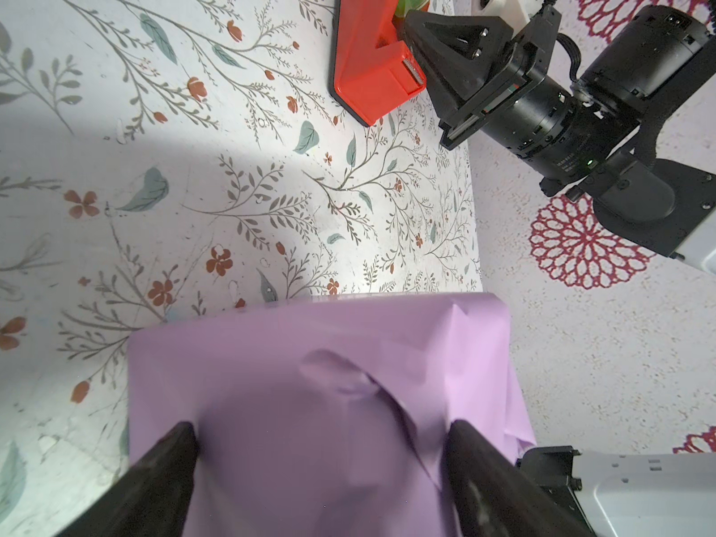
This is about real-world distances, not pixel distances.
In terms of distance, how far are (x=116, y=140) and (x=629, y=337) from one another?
0.70 metres

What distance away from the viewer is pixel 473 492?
82 millimetres

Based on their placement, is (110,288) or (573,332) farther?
(573,332)

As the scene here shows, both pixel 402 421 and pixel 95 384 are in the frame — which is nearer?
pixel 402 421

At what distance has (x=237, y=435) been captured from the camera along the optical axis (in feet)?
0.28

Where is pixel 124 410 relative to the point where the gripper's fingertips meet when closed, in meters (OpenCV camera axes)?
(-0.096, 0.010, 0.031)

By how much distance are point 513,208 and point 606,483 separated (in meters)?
0.44

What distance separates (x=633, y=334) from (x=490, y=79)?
0.51 m

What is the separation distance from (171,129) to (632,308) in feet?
2.19

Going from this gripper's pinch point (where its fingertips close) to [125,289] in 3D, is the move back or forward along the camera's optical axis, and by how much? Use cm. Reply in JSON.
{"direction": "forward", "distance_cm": 3.3}

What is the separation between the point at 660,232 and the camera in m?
0.25

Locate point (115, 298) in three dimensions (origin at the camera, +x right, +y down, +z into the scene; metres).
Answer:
(-0.109, 0.013, 0.125)

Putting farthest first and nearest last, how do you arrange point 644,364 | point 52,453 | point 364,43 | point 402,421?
1. point 644,364
2. point 364,43
3. point 52,453
4. point 402,421

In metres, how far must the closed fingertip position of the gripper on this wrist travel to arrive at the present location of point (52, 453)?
0.11

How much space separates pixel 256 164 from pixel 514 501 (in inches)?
7.52

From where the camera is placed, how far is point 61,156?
113 millimetres

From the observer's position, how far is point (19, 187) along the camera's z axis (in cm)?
10.3

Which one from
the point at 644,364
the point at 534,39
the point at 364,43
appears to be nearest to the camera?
the point at 534,39

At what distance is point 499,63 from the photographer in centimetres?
23.4

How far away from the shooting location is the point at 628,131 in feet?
0.83

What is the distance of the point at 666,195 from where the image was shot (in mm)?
243

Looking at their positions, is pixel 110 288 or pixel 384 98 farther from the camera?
pixel 384 98

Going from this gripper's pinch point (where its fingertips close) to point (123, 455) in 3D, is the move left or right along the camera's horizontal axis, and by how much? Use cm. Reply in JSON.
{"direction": "left", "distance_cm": 9.5}

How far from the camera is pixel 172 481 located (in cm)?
7.5

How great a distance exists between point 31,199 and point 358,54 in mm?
239

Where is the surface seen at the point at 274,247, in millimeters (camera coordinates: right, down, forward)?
(-57, -13, 197)

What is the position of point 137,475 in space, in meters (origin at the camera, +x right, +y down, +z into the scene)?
(-0.052, 0.046, 0.067)
